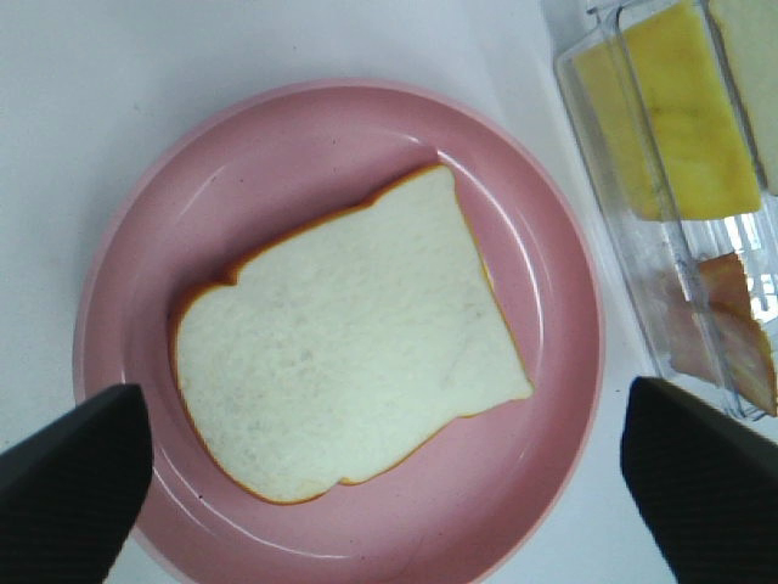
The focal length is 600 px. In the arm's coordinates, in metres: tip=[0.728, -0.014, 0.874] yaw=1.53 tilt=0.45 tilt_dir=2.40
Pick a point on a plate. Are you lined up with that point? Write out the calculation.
Plate: at (298, 152)
Where the gripper would land: (291, 340)
Error right in the image ≈ 0.004 m
Error up in the image ≈ 0.073 m
Image right, in the arm's axes = (cos(yaw), sin(yaw)) = (cos(1.53), sin(1.53)) = (0.041, 0.999)
Image up, in the arm's axes = (-sin(yaw), cos(yaw)) = (-0.999, 0.041)
Move = error right × image right + error up × image up = 0.004 × (0.041, 0.999) + 0.073 × (-0.999, 0.041) = (-0.073, 0.007) m
New position = tip + move = (0.728, -0.014) + (-0.073, 0.007) = (0.655, -0.007) m
Distance to move = √((-0.073)² + 0.007²) = 0.073 m
Lined up (within 0.02 m)? 0.073 ≥ 0.02, so no
